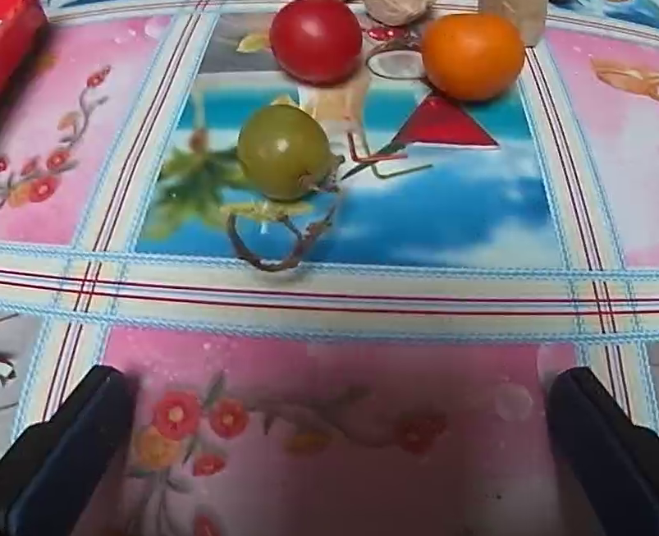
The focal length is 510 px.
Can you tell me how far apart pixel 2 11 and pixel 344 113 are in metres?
0.177

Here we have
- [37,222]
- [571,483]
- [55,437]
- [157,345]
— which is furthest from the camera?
[37,222]

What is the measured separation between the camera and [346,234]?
0.453ft

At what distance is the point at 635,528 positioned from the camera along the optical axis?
65 mm

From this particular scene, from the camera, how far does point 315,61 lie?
156mm

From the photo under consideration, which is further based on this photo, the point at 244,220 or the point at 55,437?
the point at 244,220

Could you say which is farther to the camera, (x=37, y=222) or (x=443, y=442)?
(x=37, y=222)

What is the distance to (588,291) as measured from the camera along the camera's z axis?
12.7cm

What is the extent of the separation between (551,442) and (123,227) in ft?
0.424

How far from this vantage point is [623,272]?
0.130 metres

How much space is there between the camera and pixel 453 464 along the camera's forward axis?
0.105 meters

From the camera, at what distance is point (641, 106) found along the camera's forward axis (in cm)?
16.8

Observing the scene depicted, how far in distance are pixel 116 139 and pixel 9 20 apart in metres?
0.080

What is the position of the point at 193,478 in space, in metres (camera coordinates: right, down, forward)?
(-0.030, 0.048, 0.104)

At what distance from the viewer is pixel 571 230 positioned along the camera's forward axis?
0.137 m

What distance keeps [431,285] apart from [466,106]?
0.239 feet

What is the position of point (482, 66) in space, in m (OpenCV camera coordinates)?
(0.048, -0.063, 0.144)

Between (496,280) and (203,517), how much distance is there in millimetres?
94

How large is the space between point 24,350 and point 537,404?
0.438 ft

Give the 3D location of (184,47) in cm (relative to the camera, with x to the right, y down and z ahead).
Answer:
(-6.0, -8.9, 18.6)

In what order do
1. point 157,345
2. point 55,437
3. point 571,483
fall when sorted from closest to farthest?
point 55,437 < point 571,483 < point 157,345

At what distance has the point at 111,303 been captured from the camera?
0.127 metres

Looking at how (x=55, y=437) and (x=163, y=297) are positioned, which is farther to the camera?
(x=163, y=297)
